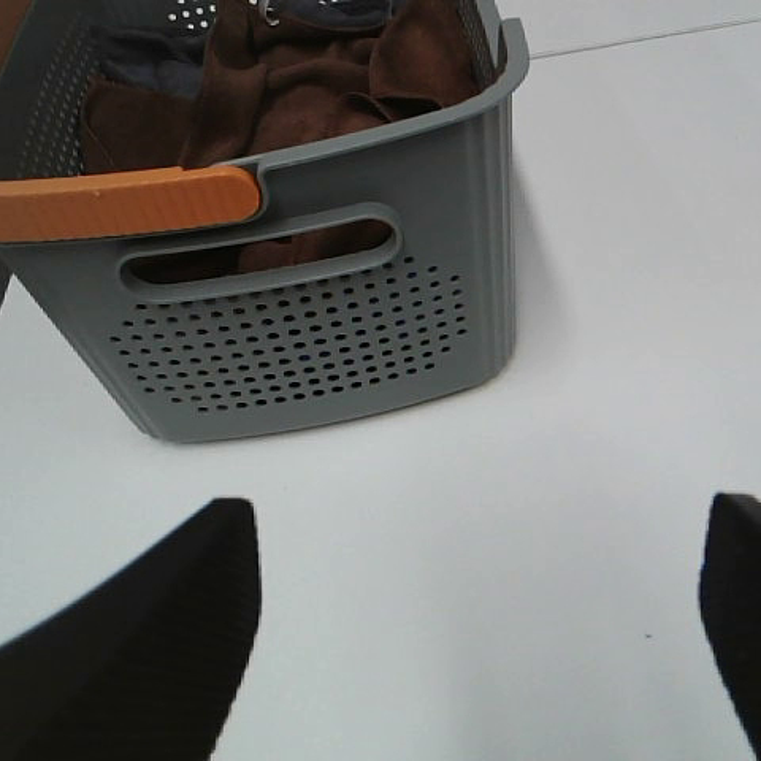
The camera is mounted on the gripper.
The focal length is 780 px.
To line up with the reddish-brown plush towel near (308, 94), the gripper must shift left.
In the pointing direction, the distance still to close between the jaws and the reddish-brown plush towel near (308, 94) is 42.9 cm.
The up/down offset of the reddish-brown plush towel near (308, 94) from the tool axis, in the tool frame, is 4.4 cm up.
